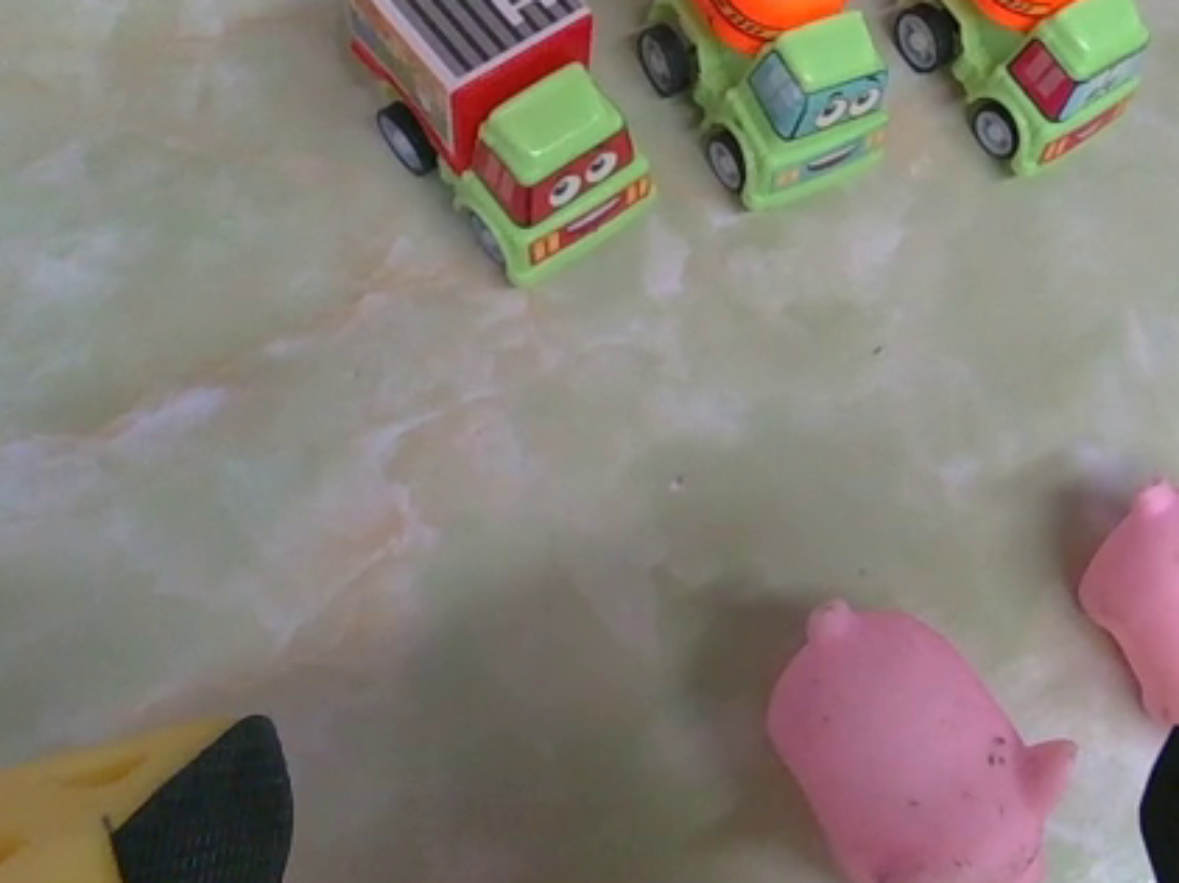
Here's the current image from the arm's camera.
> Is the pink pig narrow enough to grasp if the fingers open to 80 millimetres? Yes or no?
Yes.
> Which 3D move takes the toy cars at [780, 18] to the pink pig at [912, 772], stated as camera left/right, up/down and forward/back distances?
15 millimetres right, 109 millimetres down, 31 millimetres back.
